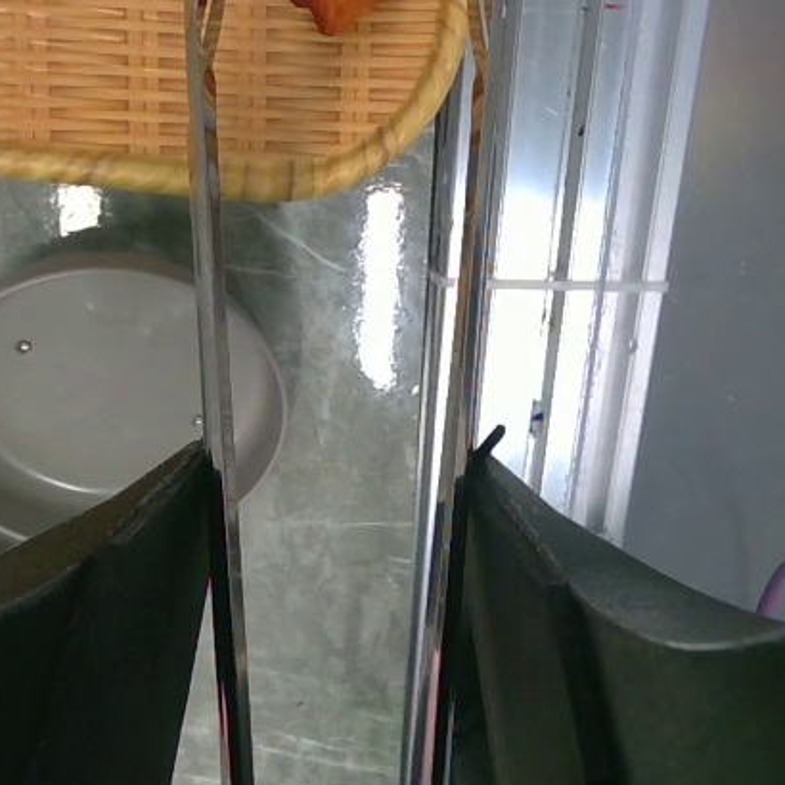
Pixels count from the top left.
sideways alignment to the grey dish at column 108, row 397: Left 3.5 inches
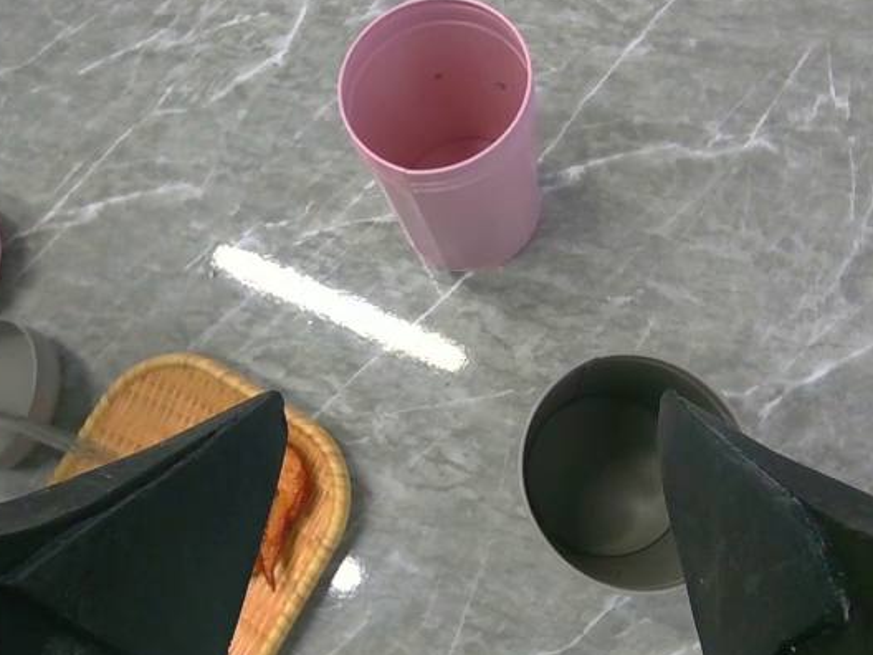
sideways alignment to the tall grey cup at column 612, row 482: Right 3.3 inches
